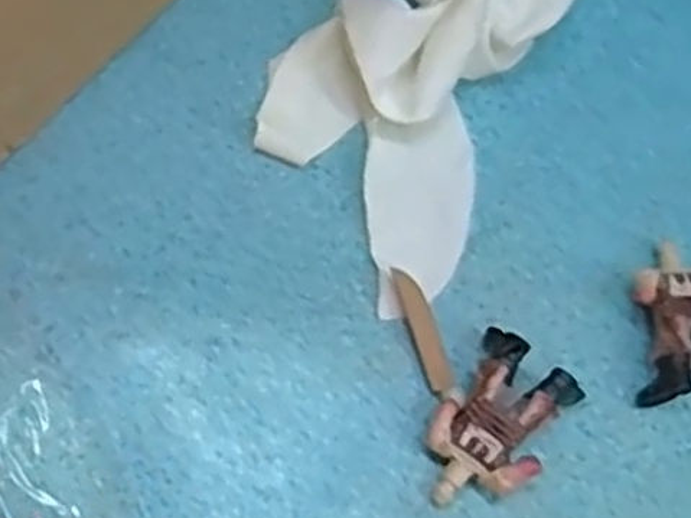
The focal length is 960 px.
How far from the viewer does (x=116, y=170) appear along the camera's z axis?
360 mm

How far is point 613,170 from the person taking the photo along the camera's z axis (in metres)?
0.382

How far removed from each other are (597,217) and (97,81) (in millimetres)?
199

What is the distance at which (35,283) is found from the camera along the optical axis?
0.336m

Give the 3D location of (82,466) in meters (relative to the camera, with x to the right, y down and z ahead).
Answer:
(-0.088, 0.069, 0.312)

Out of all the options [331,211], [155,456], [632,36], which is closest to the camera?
[155,456]

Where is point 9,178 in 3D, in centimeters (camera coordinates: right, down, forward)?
(-12.6, -3.0, 35.1)

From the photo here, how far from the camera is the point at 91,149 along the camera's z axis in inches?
14.26

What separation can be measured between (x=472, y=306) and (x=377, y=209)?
0.164 feet

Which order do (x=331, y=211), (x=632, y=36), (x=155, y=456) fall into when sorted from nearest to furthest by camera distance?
(x=155, y=456)
(x=331, y=211)
(x=632, y=36)

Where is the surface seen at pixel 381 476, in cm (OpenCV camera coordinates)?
(1.1, 7.3, 32.4)

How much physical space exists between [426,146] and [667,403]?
0.417 feet

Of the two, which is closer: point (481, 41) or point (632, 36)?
point (481, 41)

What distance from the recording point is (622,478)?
335 mm

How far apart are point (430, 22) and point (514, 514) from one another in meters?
0.181

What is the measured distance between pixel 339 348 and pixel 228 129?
9.9 cm

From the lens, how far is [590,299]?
360 mm

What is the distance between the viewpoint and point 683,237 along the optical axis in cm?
37.3

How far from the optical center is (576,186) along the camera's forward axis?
0.378m

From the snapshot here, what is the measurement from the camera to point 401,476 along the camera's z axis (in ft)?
1.069

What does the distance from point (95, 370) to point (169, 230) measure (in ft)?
0.195

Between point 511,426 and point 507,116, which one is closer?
point 511,426
